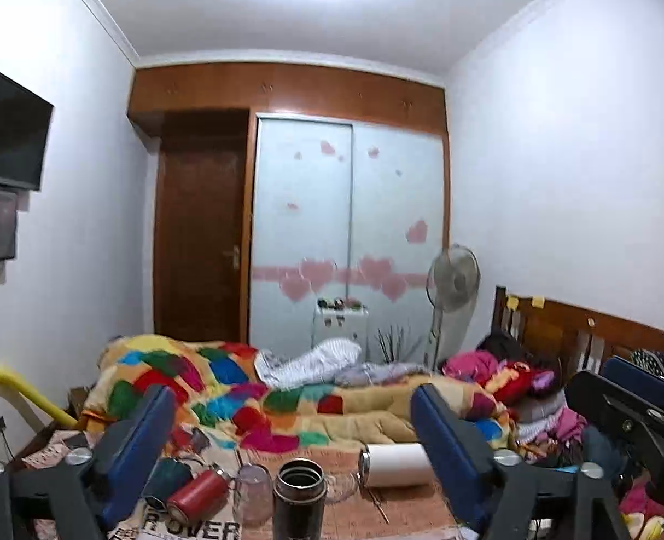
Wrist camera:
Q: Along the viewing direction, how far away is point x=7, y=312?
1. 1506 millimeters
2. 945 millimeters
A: 2
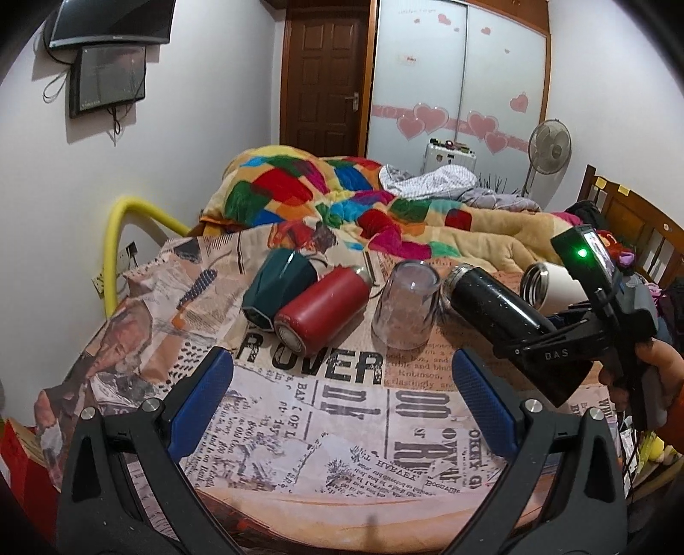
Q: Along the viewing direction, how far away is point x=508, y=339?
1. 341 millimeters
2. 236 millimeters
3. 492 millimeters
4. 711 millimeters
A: 2
